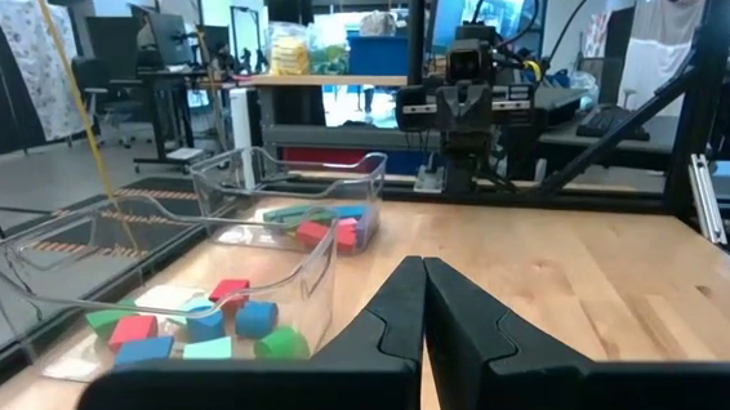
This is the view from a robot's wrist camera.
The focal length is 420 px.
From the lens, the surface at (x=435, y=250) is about 55.5 centimeters away.
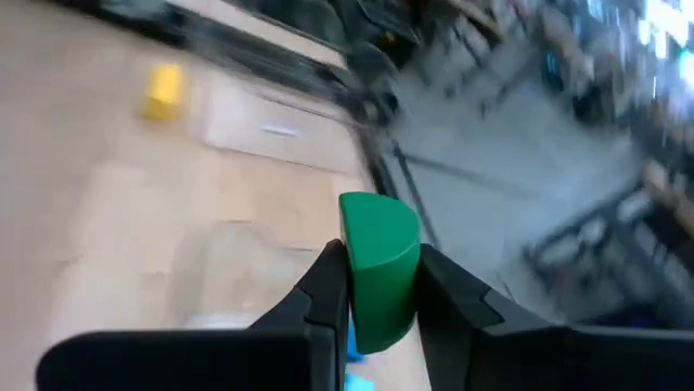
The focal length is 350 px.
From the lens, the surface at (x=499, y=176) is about 288.6 centimeters away.
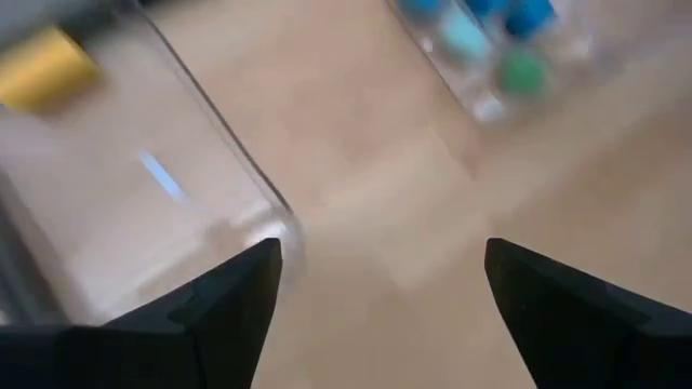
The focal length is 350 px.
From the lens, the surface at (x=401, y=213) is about 27.1 centimeters away.
